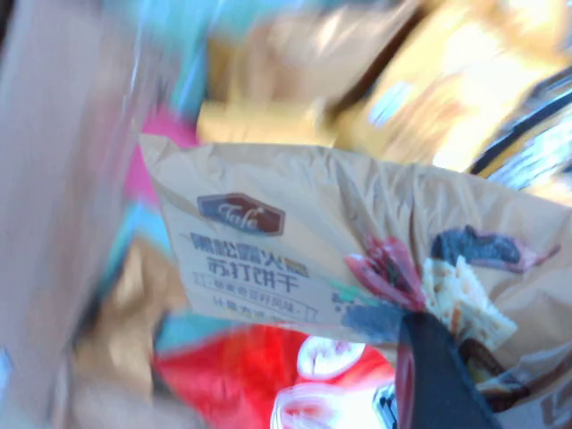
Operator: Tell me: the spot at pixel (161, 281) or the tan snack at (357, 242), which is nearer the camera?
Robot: The tan snack at (357, 242)
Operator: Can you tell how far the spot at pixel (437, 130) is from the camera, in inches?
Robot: 11.0 in
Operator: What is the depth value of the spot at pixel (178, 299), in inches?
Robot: 13.3 in
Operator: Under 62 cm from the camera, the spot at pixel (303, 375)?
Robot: Yep
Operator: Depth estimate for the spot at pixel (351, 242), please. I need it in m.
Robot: 0.121 m
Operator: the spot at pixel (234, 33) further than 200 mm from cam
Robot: Yep
